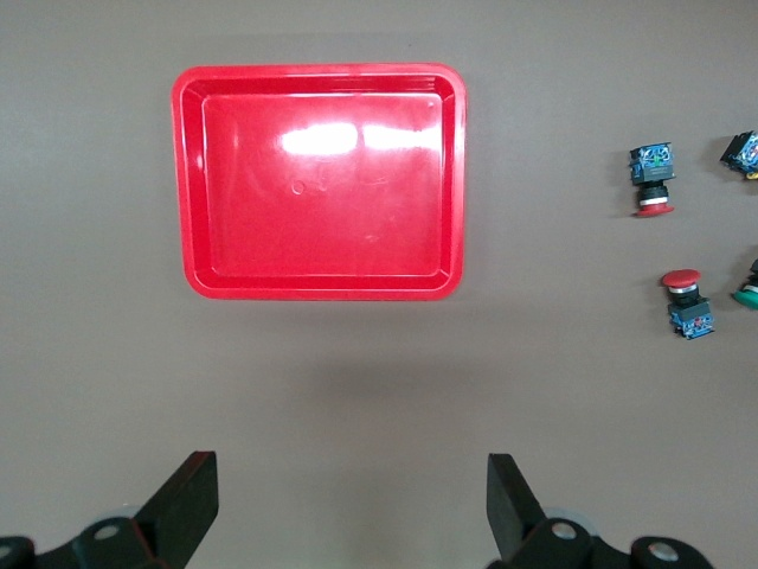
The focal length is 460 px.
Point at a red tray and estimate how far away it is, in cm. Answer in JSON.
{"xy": [320, 172], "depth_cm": 54.9}
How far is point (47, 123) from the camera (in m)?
0.551
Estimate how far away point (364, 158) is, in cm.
54.4
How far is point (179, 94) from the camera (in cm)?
51.3
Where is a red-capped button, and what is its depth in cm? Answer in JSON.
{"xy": [678, 279], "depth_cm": 53.7}
